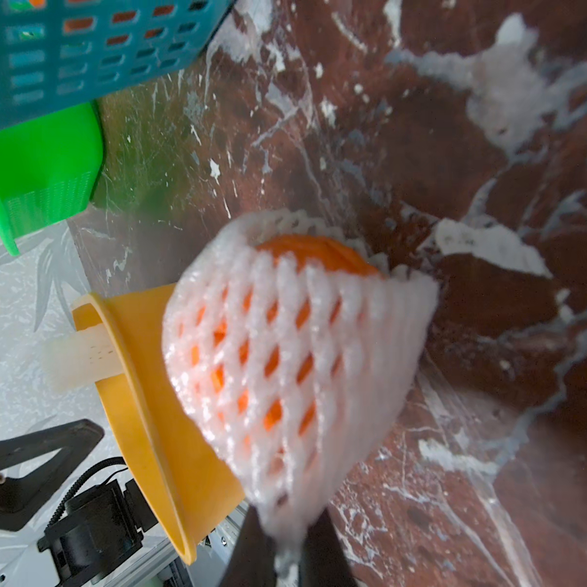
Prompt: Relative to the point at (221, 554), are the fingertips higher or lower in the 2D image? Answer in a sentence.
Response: The fingertips are higher in the 2D image.

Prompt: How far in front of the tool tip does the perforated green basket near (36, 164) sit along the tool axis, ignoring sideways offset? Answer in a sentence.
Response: Ignoring sideways offset, the perforated green basket near (36, 164) is ahead of the fingertips along the approach axis by 21.5 centimeters.

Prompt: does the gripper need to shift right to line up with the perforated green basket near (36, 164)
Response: nope

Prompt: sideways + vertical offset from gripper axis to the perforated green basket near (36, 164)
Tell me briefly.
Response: Go 20.0 centimeters to the left and 5.8 centimeters up.

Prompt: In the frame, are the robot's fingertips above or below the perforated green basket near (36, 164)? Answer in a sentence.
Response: The robot's fingertips appear below the perforated green basket near (36, 164) in the frame.

